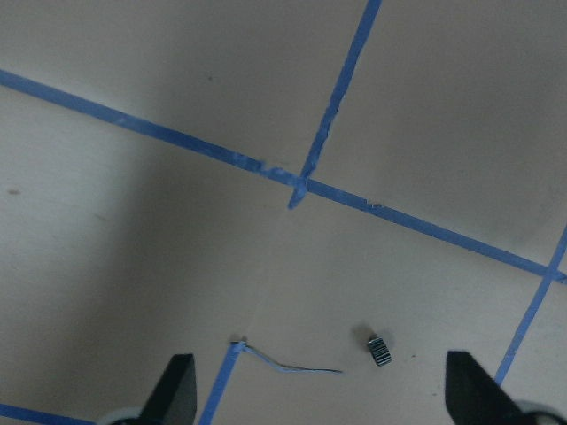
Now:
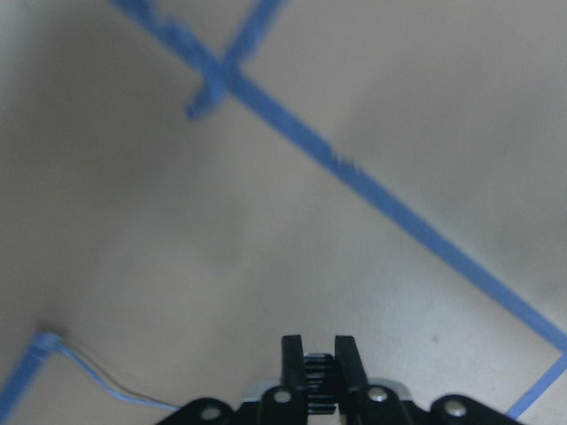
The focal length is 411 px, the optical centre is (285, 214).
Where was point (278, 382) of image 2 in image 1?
on the gripper
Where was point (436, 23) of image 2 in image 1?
out of view
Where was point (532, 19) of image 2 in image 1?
out of view
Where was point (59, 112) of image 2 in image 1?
out of view
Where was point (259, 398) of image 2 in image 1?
on the gripper
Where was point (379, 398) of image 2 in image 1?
on the gripper
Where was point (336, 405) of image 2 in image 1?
on the gripper
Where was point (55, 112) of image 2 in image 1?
out of view
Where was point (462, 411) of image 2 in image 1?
on the gripper
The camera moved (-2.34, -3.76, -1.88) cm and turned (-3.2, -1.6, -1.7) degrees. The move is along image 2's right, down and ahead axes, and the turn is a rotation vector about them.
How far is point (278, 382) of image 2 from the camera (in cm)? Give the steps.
Match in image 1: it moves with the camera, so can't triangulate
Estimated depth ≈ 12.6 cm
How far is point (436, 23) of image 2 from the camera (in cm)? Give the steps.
Match in image 1: out of view, so can't triangulate
Estimated depth ≈ 18.9 cm
